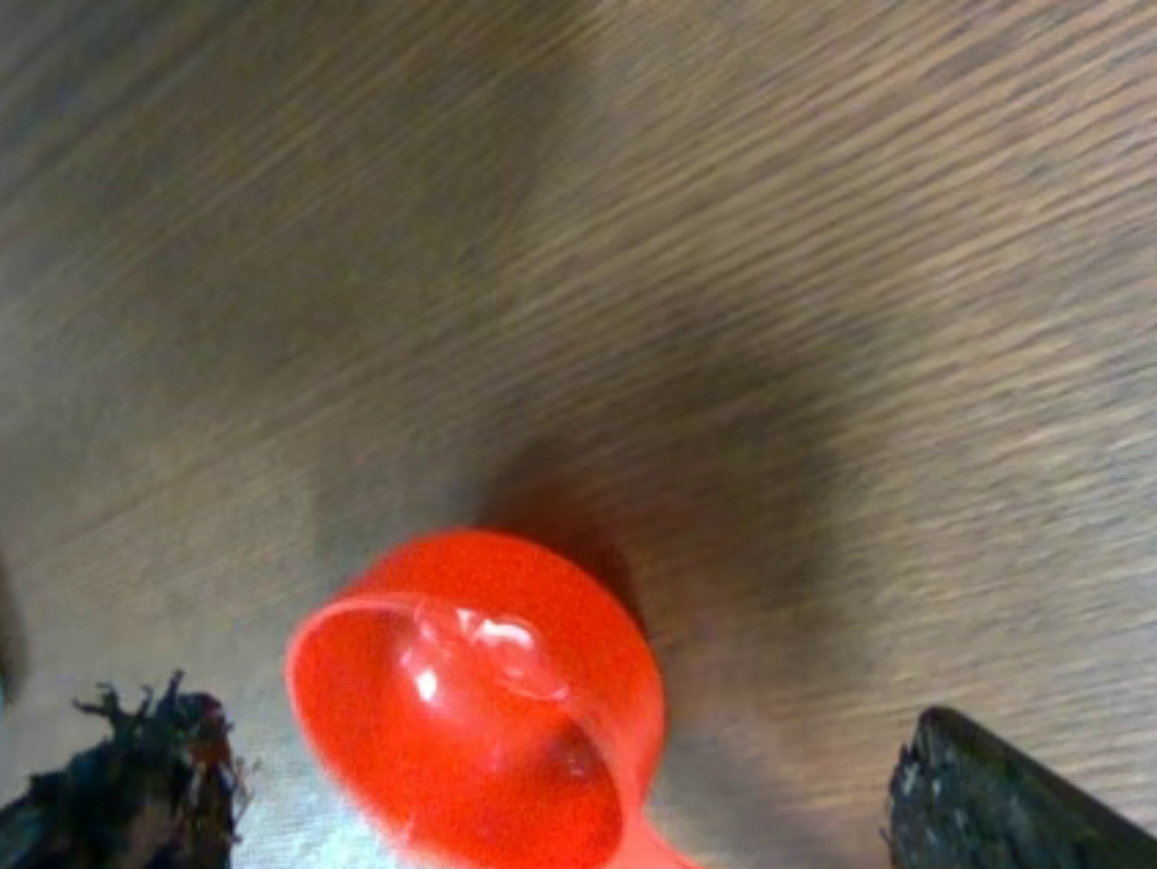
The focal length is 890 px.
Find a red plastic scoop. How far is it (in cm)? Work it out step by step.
Pixel: (448, 667)
Opposite edges: (387, 834), (661, 694)
Size in the image = sqrt((661 - 387)^2 + (834 - 694)^2) = 308 px
True size: about 5.2 cm
Distance from the camera = focal length * true size / size in the image = 890 * 5.2 / 308 = 15.0 cm
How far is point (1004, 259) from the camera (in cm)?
11.5
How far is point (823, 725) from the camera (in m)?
0.138
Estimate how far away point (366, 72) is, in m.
0.154
